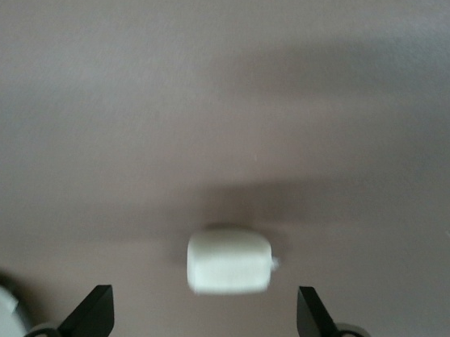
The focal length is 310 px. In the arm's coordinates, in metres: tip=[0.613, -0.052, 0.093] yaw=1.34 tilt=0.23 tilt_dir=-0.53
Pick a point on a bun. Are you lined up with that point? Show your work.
Bun: at (229, 261)
Spot straight below the gripper: (217, 241)
Error right in the picture ≈ 0.009 m
Error up in the picture ≈ -0.009 m
Picture right, in the arm's axes = (cos(yaw), sin(yaw)) = (cos(1.34), sin(1.34)) = (0.229, 0.973)
Picture up, in the arm's axes = (-sin(yaw), cos(yaw)) = (-0.973, 0.229)
Move = error right × picture right + error up × picture up = 0.009 × (0.229, 0.973) + (-0.009) × (-0.973, 0.229) = (0.011, 0.007) m
Goal = tip + move = (0.613, -0.052) + (0.011, 0.007) = (0.624, -0.045) m
Distance to move = √(0.011² + 0.007²) = 0.013 m
Lined up (within 0.02 m)? 0.013 < 0.02, so yes
